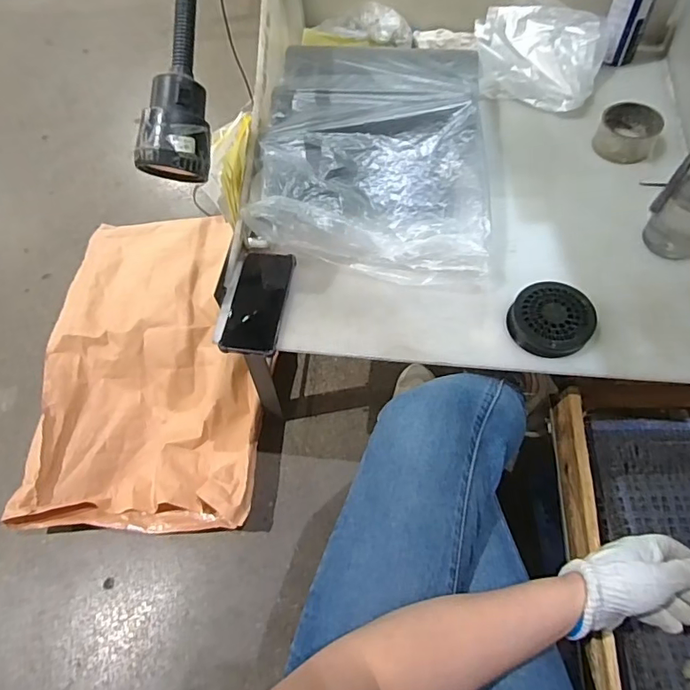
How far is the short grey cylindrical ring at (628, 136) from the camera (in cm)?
76.7
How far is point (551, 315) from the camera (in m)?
0.623
